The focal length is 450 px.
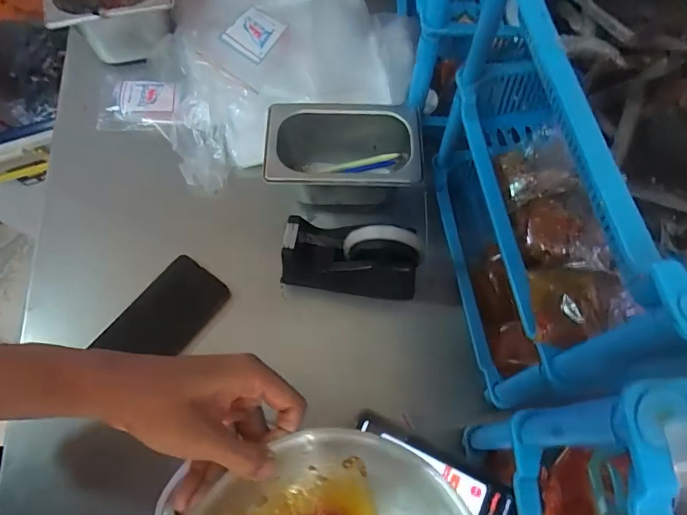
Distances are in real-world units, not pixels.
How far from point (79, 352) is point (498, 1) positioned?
41.0 cm

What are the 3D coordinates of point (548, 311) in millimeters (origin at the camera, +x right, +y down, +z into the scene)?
(152, 40, 329)

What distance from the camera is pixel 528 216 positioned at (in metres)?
0.39

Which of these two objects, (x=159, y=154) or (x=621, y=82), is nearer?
(x=621, y=82)

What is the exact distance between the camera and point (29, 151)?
1.05 metres

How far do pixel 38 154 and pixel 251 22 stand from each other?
0.75 m

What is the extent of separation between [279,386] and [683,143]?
30.1 cm

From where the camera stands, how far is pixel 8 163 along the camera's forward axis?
1.07m

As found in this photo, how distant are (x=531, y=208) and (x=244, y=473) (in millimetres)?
311

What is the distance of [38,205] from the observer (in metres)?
1.17

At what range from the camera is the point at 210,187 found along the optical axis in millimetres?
569

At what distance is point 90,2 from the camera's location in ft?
2.26

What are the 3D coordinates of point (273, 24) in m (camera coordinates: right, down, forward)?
(-0.096, -0.321, 0.618)

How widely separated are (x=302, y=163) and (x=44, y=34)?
1.20 m

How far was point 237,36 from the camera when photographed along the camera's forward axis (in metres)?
0.61

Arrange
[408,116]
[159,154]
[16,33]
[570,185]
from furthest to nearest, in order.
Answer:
[16,33] > [159,154] > [408,116] > [570,185]

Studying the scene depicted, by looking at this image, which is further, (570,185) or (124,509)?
(124,509)

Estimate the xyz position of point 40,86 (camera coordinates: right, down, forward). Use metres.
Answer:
(-0.951, -0.537, 1.424)

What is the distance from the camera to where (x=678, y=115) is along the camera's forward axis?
27.6 centimetres

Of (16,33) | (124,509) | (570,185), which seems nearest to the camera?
(570,185)

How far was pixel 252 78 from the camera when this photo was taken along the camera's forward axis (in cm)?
61.3

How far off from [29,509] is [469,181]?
599mm

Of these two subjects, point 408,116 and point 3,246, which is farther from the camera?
point 3,246
